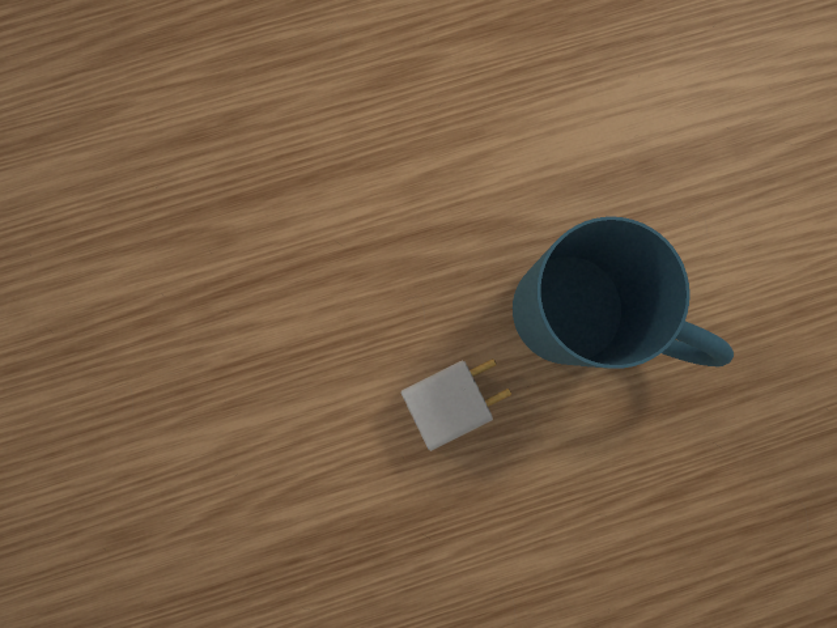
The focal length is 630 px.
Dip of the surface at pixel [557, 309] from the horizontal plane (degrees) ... 0
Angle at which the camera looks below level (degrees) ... 85
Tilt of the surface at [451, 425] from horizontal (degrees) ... 1
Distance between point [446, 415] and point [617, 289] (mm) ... 127
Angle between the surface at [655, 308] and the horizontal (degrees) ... 88
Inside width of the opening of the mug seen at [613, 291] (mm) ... 67
